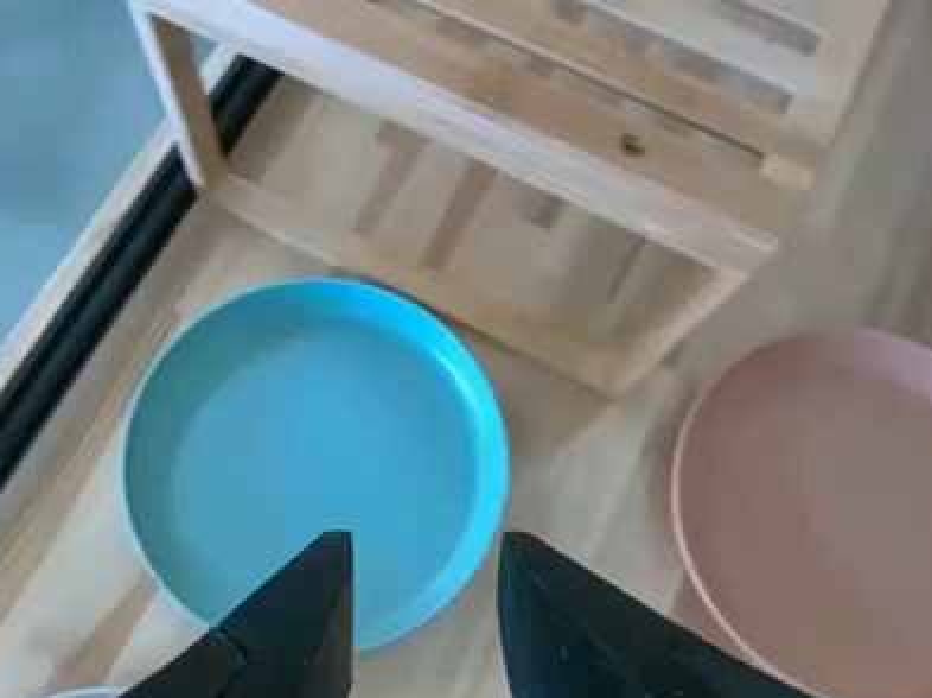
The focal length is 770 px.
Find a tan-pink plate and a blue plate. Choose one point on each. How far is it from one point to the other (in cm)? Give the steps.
Tan-pink plate: at (869, 518), depth ~ 38.3 cm
Blue plate: at (316, 423), depth ~ 39.5 cm
Gap in the image plane ~ 28.2 cm
Depth gap = 39.5 - 38.3 = 1.2 cm
Total distance = sqrt(gap in the image plane**2 + depth gap**2) = sqrt(28.2**2 + 1.2**2) = 28.2 cm
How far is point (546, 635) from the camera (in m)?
0.086
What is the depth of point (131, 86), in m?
1.475
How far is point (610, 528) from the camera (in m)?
0.383
